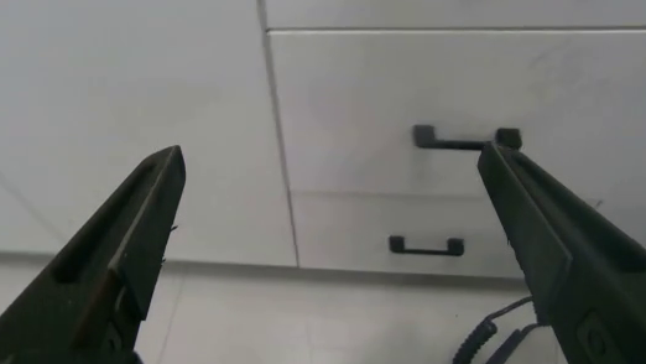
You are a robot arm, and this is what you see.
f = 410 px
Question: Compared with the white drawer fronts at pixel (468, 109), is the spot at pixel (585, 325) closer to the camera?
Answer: yes

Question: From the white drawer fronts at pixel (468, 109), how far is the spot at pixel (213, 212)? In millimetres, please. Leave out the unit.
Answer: 302

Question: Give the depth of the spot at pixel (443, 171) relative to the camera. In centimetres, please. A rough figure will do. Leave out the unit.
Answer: 40

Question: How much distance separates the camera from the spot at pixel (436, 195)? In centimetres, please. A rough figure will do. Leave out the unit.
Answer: 43

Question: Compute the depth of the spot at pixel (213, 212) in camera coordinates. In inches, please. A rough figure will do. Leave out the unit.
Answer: 19

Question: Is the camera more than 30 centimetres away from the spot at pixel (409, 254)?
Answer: yes

